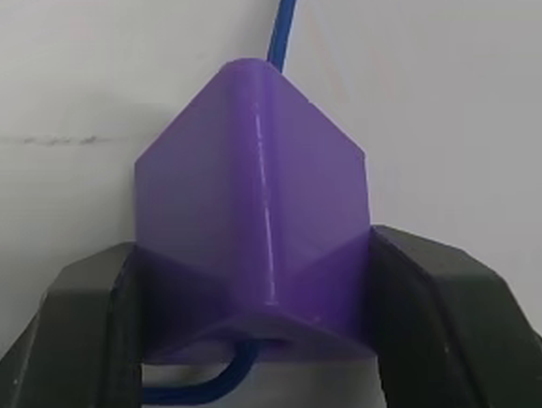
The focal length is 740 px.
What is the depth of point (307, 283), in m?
0.08
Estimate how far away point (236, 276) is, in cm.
7.7
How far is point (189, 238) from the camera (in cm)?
8.8
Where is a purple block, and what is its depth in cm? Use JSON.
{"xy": [253, 221], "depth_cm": 7.8}
